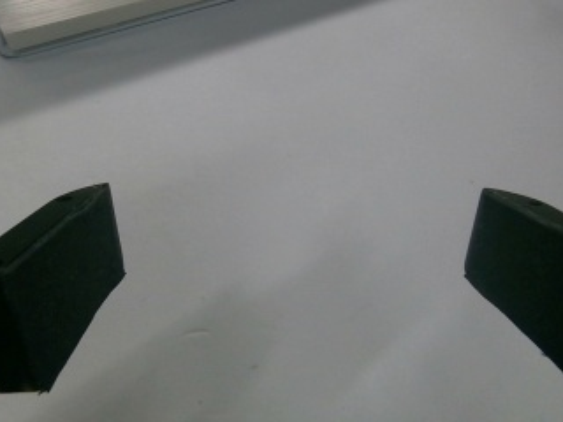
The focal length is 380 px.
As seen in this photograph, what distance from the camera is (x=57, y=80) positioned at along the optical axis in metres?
0.192

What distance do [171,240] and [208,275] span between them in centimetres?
2.1

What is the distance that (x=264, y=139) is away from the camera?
0.626 ft

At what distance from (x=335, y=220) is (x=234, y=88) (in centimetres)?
9.6

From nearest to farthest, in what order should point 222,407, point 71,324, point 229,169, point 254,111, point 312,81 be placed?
point 71,324 → point 222,407 → point 229,169 → point 254,111 → point 312,81

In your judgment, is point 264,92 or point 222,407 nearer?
point 222,407

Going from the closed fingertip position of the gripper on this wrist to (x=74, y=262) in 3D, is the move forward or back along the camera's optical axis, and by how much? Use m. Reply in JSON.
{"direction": "back", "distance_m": 0.037}

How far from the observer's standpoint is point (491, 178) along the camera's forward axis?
199 mm

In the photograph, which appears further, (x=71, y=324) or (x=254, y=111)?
(x=254, y=111)

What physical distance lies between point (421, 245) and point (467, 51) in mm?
174

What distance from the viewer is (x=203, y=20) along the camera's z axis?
24.3 centimetres

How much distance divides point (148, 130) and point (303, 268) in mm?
100

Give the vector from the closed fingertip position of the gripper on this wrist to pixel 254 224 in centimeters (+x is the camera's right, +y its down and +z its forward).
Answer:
(-1.7, 0.4, 4.9)

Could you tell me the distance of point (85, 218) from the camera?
79mm

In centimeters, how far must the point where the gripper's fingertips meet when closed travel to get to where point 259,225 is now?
5.2

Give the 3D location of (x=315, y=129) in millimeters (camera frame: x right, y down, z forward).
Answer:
(18, -43, 201)

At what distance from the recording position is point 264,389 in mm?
125

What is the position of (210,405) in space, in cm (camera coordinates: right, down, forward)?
(-2.3, 6.1, 11.9)

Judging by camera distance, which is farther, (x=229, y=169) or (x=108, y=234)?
(x=229, y=169)

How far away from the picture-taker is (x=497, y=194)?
0.288 ft

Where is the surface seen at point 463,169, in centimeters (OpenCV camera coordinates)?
(9.4, -2.1, 20.0)

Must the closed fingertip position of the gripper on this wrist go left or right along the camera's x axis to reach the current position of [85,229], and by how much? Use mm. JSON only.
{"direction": "left", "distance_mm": 47}

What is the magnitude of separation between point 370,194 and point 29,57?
19.3cm

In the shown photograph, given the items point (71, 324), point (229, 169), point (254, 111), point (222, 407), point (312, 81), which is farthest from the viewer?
point (312, 81)

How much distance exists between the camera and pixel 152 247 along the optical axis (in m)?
0.148

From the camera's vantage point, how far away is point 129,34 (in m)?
0.224

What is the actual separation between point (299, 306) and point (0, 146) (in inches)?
5.80
